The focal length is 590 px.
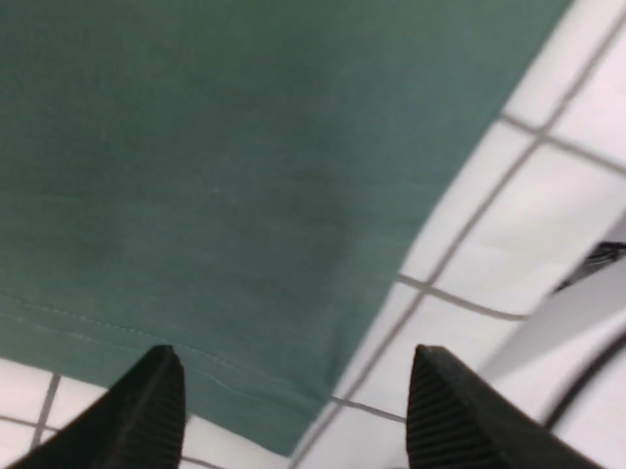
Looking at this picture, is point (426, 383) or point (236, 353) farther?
point (236, 353)

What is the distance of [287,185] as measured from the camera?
131 millimetres

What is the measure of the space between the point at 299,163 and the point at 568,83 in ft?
0.19

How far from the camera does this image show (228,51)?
0.373ft

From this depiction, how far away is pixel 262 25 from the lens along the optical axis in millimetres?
112

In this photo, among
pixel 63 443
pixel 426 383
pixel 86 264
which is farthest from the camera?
pixel 86 264

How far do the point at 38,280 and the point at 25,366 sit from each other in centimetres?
2.9

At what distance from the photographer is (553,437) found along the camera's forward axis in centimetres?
8.4

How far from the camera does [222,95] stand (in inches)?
4.65

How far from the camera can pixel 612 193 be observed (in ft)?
0.46

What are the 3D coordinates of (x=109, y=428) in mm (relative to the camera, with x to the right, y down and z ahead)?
(-29, 27, 82)

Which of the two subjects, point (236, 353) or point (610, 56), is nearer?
point (610, 56)

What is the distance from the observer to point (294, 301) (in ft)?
0.49

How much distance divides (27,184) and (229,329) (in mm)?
60

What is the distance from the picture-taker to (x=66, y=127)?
0.12 meters

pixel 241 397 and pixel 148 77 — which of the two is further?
pixel 241 397

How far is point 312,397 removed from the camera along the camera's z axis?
6.67 inches

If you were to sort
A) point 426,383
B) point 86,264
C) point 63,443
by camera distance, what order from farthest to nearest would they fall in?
point 86,264
point 426,383
point 63,443

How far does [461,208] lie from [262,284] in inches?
1.99

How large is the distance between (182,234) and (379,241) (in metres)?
0.05

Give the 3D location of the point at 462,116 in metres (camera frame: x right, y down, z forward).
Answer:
(0.031, -0.025, 0.125)

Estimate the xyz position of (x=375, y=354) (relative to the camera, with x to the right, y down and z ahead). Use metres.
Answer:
(0.017, 0.033, 0.163)

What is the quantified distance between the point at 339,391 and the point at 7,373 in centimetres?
9.1
